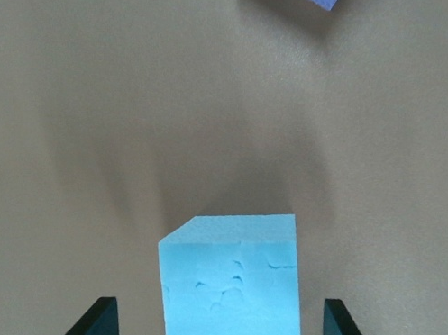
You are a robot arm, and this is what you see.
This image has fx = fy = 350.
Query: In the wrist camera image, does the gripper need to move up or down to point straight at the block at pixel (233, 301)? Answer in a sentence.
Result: In the wrist camera frame, the gripper points at the block at pixel (233, 301) by going up.
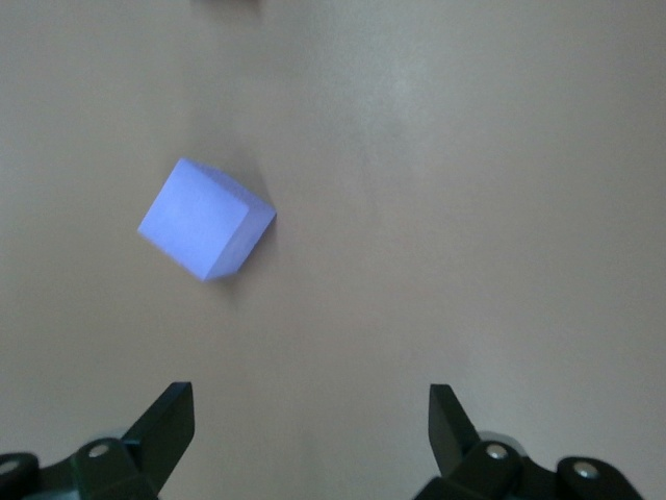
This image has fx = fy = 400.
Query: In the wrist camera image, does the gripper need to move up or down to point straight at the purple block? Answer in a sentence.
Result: In the wrist camera frame, the gripper points at the purple block by going up.
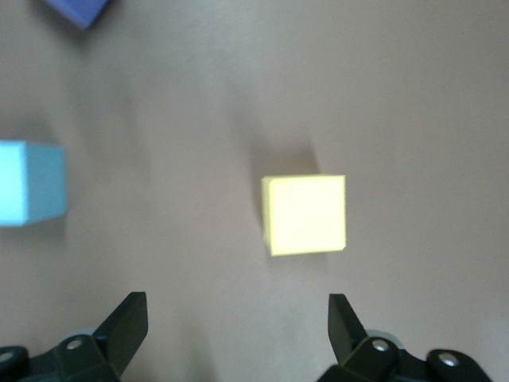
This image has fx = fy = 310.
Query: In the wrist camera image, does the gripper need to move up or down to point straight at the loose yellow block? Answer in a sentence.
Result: In the wrist camera frame, the gripper points at the loose yellow block by going up.
